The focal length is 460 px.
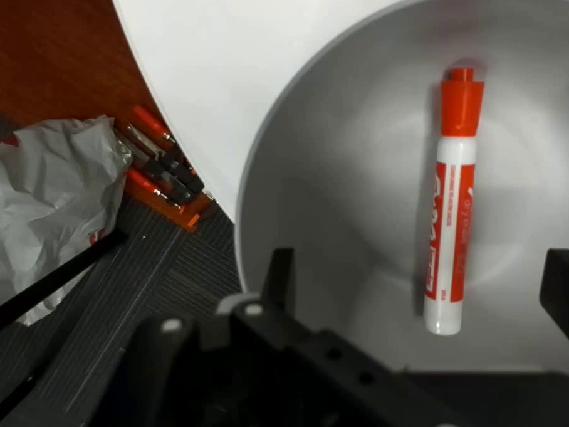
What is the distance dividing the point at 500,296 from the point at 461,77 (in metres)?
0.110

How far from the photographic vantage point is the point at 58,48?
98.5 cm

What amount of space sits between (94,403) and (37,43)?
85.3 centimetres

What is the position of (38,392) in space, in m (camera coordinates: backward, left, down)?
(-1.229, 0.614, 0.452)

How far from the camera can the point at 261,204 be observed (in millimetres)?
168

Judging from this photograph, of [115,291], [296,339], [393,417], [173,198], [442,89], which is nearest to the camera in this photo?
[393,417]

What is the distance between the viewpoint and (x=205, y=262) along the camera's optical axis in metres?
1.065

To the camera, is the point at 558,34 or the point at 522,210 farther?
the point at 522,210

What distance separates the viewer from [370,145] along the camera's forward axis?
0.209 metres

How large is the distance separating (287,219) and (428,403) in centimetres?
11.8

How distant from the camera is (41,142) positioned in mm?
853

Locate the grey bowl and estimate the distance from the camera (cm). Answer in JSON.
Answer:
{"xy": [334, 175], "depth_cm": 20.7}

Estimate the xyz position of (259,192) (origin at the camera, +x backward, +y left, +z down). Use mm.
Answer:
(-165, 9, -7)

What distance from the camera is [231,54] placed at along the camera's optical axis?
0.213 m

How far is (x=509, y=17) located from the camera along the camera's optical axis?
0.501 ft

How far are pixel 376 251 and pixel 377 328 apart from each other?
38 mm

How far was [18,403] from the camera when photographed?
1.176 meters

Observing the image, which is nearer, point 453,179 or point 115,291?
point 453,179
